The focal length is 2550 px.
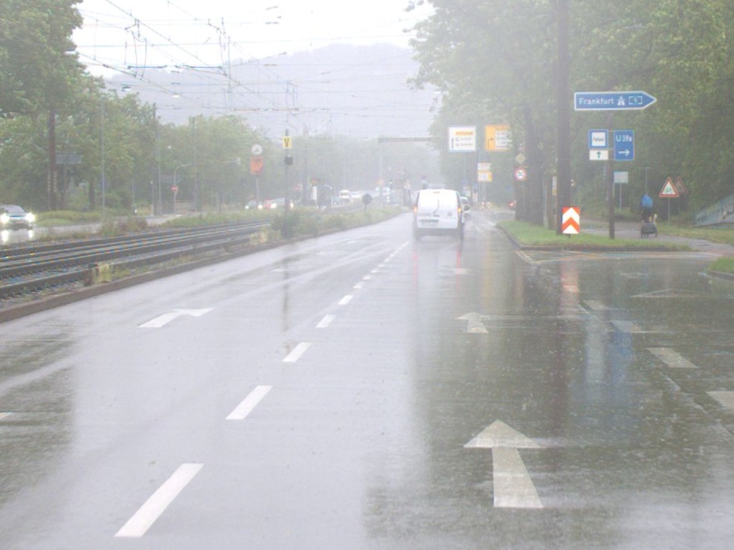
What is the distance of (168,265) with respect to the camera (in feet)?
149

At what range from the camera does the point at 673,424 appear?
3038 inches

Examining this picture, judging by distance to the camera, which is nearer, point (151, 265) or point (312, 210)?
point (151, 265)

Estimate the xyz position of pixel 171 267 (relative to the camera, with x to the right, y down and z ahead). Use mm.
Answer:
(-3483, -131, 45612)

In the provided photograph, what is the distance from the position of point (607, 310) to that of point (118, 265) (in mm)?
39744

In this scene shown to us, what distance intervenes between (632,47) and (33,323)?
50310mm

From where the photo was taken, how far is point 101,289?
3498 centimetres

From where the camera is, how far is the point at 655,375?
7732cm

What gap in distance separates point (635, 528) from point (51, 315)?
1903 inches

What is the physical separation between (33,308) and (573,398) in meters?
48.5

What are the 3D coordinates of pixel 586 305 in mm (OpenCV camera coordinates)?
(6371, 900, 73988)

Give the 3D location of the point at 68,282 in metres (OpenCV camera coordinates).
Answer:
(-3.95, 0.10, 33.95)

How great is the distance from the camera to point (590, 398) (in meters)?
77.4

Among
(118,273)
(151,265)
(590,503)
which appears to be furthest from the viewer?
(590,503)

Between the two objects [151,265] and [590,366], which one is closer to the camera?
[151,265]

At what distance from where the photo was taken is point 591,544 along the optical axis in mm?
77210

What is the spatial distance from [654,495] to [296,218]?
1400cm

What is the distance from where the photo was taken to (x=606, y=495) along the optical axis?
77.2m

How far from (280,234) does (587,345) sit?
10986 millimetres

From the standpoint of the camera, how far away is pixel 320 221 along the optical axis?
3127 inches

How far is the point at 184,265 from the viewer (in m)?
46.0

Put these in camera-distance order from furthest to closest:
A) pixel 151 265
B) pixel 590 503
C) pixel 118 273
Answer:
pixel 590 503
pixel 151 265
pixel 118 273
